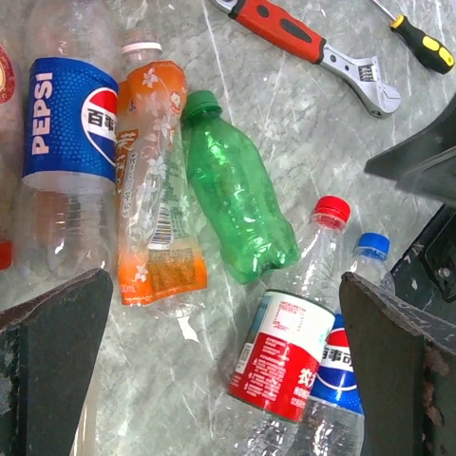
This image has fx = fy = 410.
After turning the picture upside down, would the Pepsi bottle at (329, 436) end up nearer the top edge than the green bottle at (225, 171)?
yes
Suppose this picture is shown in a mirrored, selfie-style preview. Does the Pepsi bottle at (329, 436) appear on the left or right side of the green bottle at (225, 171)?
left
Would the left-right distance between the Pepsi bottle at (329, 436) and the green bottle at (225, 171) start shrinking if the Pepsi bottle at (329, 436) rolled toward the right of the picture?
no
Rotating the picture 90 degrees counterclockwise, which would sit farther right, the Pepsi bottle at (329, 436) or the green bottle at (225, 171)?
the Pepsi bottle
